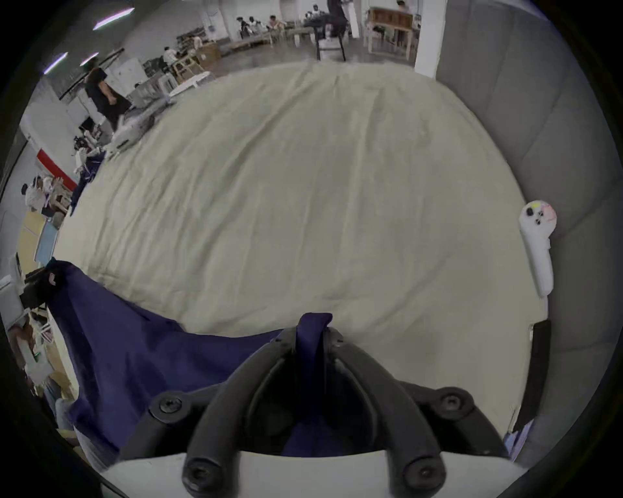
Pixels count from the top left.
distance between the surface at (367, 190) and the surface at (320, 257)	8.8 centimetres
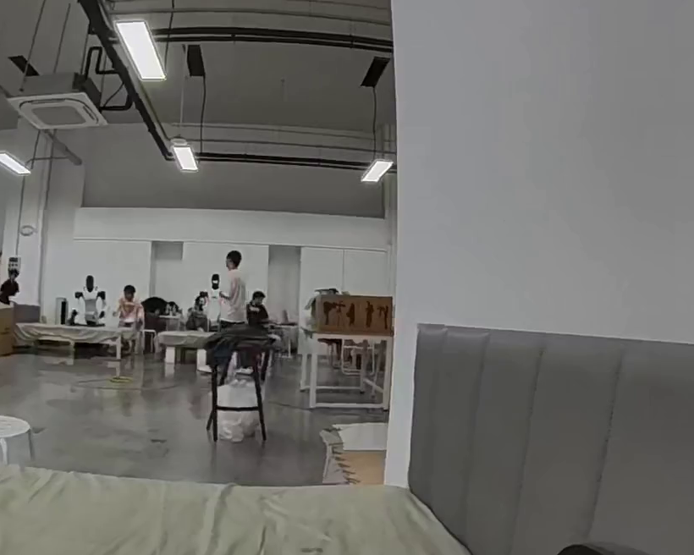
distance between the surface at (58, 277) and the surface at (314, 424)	531.6 centimetres
